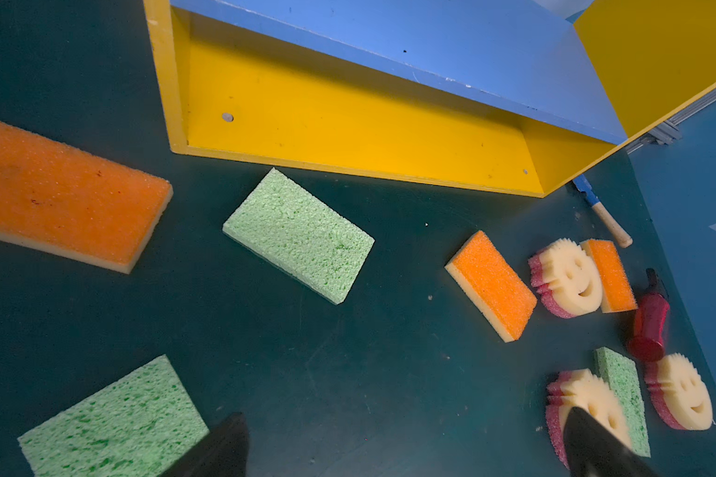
### Would the wooden handle need a longer hook than the green sponge seen at (283, 222) to pull it in to the camera?
Yes.

### Someone named the side of the green sponge seen at (283, 222) that the wooden handle is on and got it wrong. Which side did they name, left or right?
Left.

### Taking horizontal pixel position as a number rising toward the right, does the green sponge seen at (283, 222) score lower than the wooden handle?
Yes.

### Sorting items by how far they are from the camera, closest first, does the green sponge seen at (283, 222) come after the wooden handle?
No.

### Moving the orange sponge seen at (53, 199) which way, right or left, would make it more off-centre in the picture?
Left.

